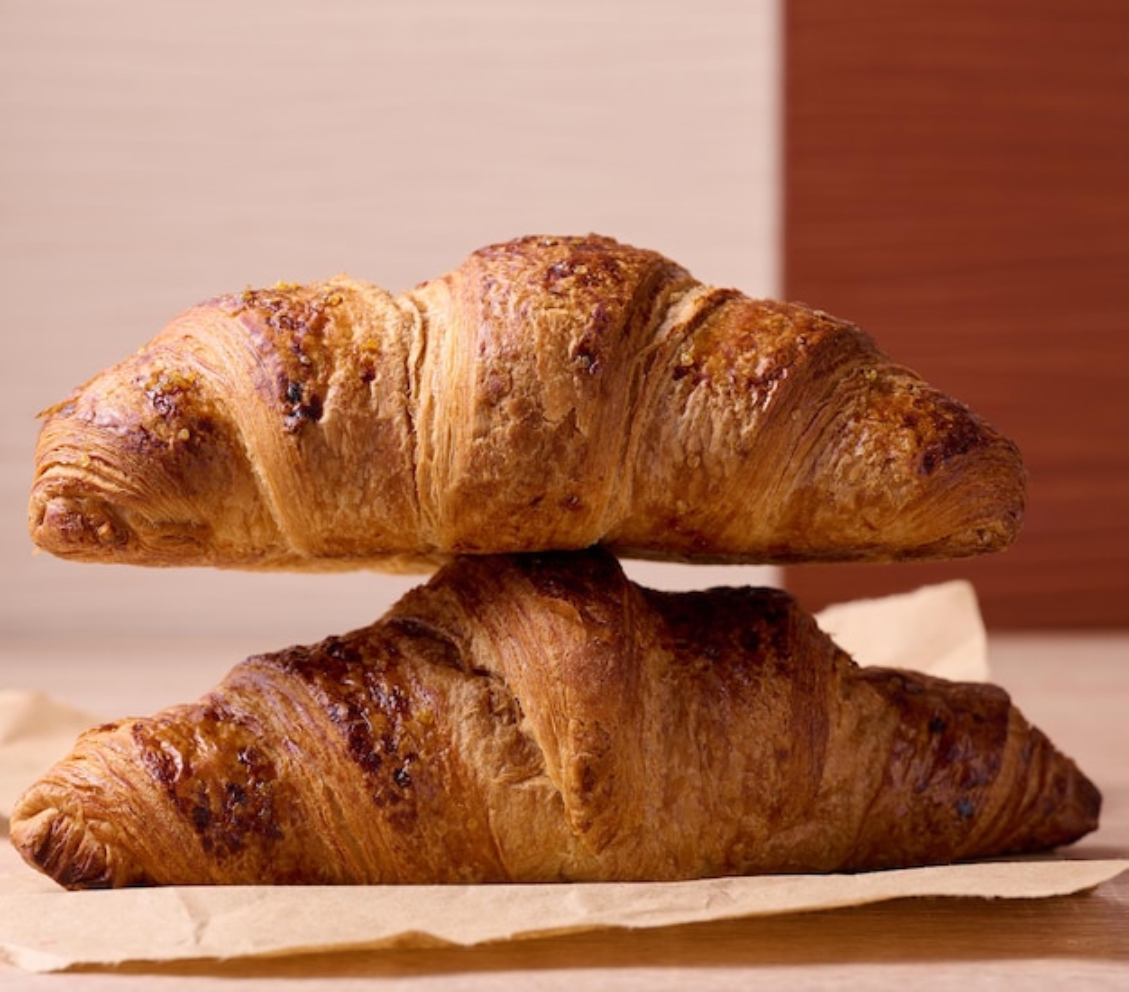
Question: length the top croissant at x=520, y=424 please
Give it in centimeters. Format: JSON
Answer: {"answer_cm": 14.5}

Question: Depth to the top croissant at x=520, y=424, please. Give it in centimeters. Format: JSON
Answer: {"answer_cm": 37.8}

